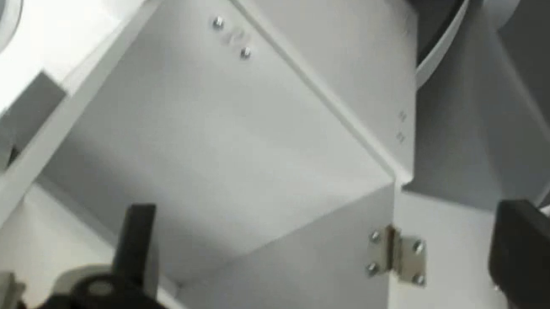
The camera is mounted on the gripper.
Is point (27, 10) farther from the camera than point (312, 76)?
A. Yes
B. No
B
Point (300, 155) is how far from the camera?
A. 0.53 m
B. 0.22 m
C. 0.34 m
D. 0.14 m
A
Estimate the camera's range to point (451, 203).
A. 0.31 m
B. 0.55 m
B
